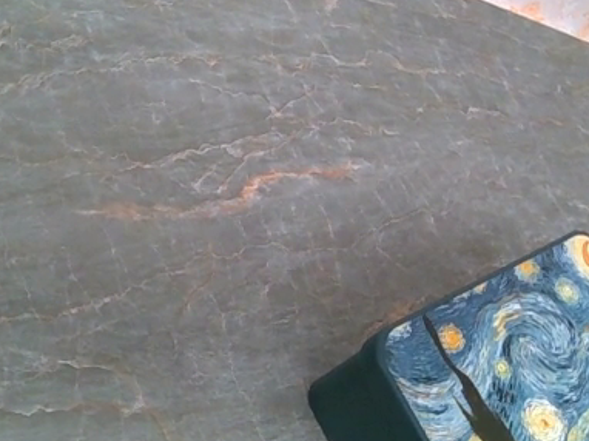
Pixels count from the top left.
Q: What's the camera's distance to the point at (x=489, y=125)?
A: Close to 48.2 cm.
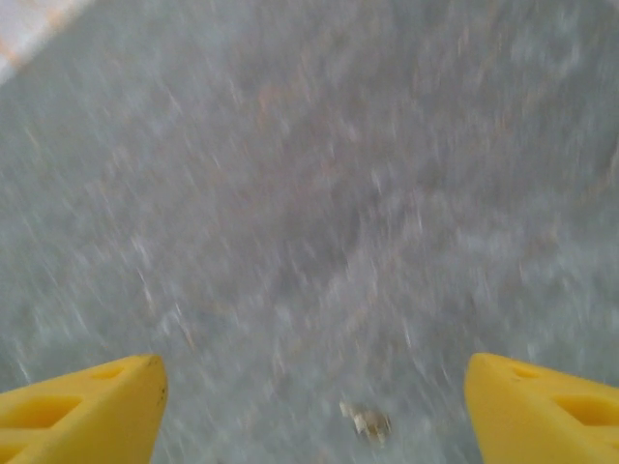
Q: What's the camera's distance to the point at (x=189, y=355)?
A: Close to 26.4 cm.
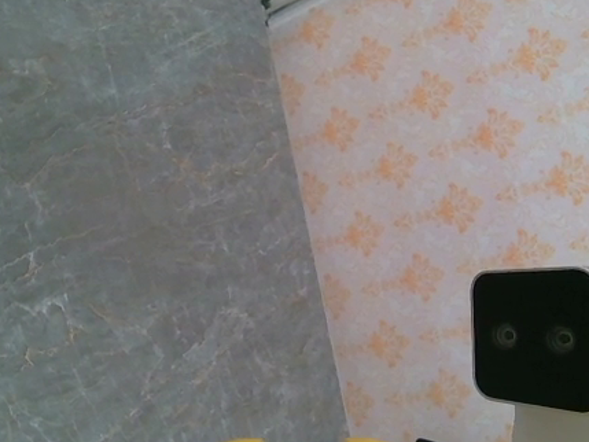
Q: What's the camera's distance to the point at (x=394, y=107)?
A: Close to 68.4 cm.
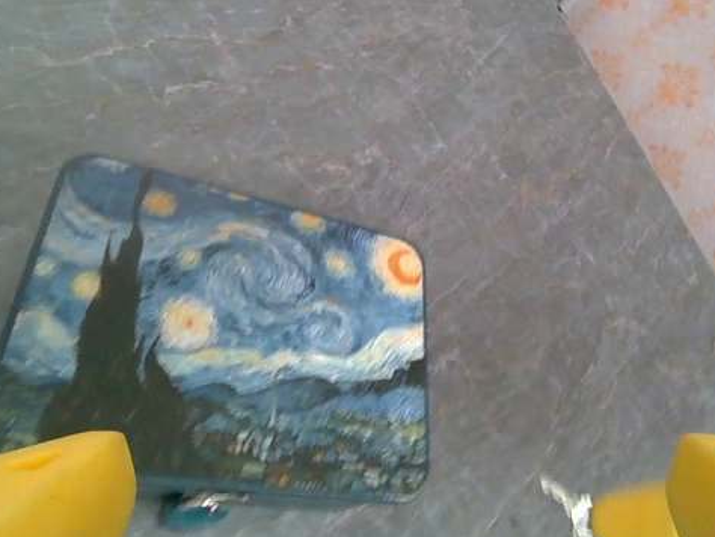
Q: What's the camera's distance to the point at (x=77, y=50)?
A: Close to 36.0 cm.
